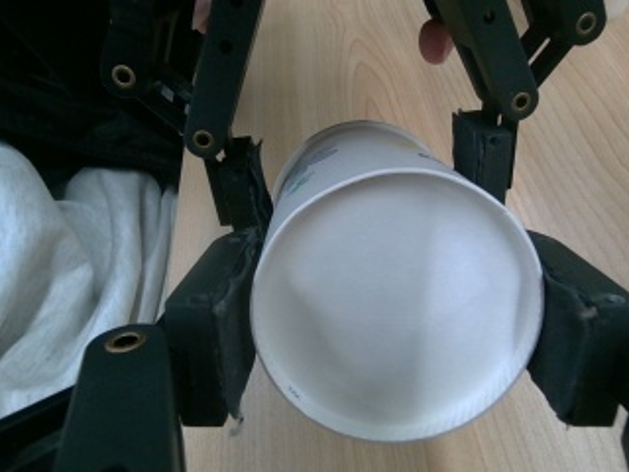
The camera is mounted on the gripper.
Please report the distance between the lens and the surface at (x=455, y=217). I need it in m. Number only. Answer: 0.071
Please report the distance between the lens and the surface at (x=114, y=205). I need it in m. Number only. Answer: 0.251
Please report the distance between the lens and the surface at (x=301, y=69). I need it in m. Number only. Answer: 0.308
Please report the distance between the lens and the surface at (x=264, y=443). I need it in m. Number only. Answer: 0.178
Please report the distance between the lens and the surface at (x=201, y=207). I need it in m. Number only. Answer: 0.259
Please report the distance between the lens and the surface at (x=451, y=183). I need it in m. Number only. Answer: 0.068
